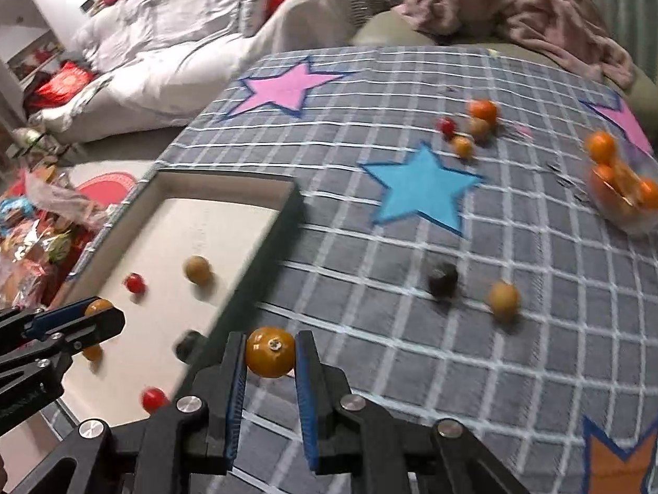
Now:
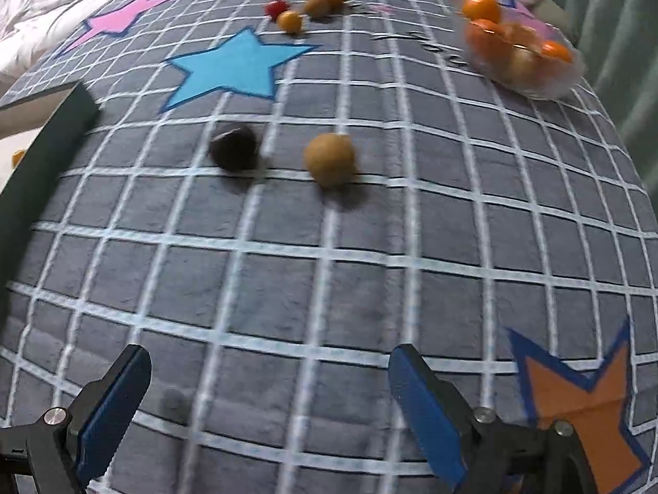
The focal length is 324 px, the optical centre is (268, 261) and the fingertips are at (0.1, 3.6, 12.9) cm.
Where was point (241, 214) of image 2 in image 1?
[444, 331]
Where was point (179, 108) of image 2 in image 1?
[388, 226]
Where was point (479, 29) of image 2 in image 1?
[600, 179]
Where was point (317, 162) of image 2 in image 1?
[498, 305]
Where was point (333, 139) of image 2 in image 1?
[508, 287]
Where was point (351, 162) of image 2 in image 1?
[515, 303]
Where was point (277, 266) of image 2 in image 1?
[467, 371]
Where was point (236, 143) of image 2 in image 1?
[448, 280]
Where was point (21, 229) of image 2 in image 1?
[248, 307]
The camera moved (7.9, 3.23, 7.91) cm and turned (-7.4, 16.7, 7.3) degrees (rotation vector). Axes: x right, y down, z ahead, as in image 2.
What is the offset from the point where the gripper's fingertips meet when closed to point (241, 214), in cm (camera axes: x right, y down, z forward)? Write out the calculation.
In image 1: (444, 331)
Lens distortion: too large to triangulate
Estimated depth ≈ 15.5 cm
Right of the camera = (x - centre x) · depth / focal length = (241 - 268) · 15.5 / 324 = -1.3 cm
Down from the camera = (y - centre y) · depth / focal length = (214 - 261) · 15.5 / 324 = -2.2 cm
Offset = (right, down, depth) - fingertips = (-1.3, -2.2, 15.5) - (0.1, 3.6, 12.9) = (-1.4, -5.8, 2.6) cm
Between the fingers? no
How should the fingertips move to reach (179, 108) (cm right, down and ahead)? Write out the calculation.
In image 1: (388, 226)
Lens distortion: too large to triangulate
Estimated depth ≈ 20.1 cm
Right of the camera ≈ -6.2 cm
Down from the camera ≈ -10.6 cm
Offset = (right, down, depth) - fingertips = (-6.2, -10.6, 20.1) - (0.1, 3.6, 12.9) = (-6.3, -14.2, 7.2) cm
Between the fingers? no
